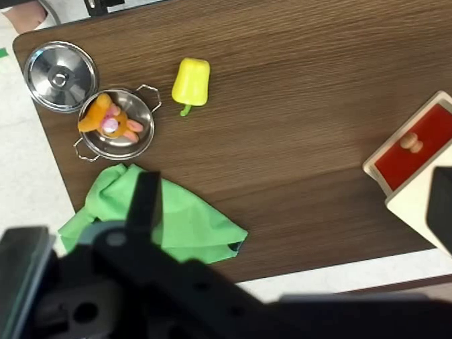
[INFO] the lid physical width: 9.0 cm.
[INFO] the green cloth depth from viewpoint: 71.1 cm.
